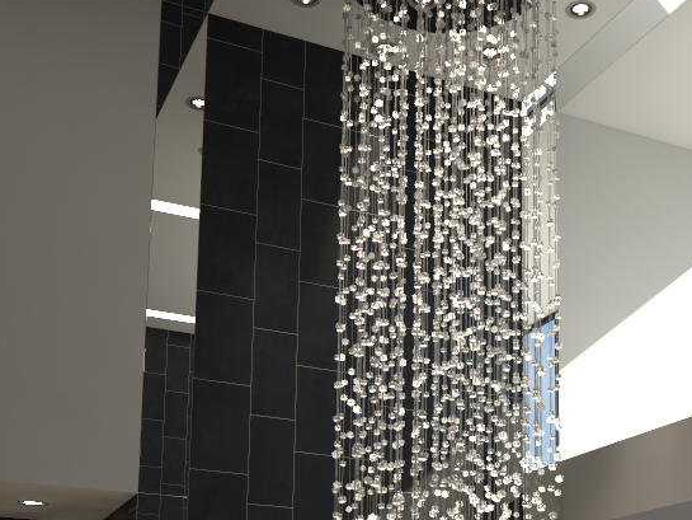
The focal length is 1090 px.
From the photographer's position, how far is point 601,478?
7036mm

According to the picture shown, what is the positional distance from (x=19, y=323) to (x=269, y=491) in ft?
5.67

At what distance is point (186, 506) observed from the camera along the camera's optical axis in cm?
640

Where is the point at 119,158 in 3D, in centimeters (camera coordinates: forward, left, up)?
(704, 136, 57)

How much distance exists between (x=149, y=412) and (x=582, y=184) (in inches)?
148

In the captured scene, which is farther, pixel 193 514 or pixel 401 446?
pixel 401 446

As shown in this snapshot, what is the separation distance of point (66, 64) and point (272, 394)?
7.51ft

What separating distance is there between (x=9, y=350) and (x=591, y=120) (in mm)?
4646

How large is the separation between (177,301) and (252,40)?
1.88 m

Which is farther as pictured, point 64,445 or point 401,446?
point 401,446

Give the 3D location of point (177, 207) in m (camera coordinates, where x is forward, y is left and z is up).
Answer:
(7.08, 1.03, 0.29)

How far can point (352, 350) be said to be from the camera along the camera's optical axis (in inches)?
256

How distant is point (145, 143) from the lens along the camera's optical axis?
7147 mm

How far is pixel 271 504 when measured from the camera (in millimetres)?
6612

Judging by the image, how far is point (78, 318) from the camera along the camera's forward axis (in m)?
6.57

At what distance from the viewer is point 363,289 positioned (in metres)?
6.77

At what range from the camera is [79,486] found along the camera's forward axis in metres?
6.21

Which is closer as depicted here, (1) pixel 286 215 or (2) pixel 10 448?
(2) pixel 10 448

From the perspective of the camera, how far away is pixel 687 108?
8.44 metres

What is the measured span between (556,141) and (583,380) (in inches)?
70.8

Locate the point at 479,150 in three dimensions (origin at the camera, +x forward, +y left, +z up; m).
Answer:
(6.65, -0.77, 0.61)

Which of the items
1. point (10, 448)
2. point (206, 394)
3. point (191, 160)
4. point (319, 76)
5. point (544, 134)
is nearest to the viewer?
point (10, 448)

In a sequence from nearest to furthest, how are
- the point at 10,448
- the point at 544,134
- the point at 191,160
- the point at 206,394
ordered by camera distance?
1. the point at 10,448
2. the point at 206,394
3. the point at 191,160
4. the point at 544,134
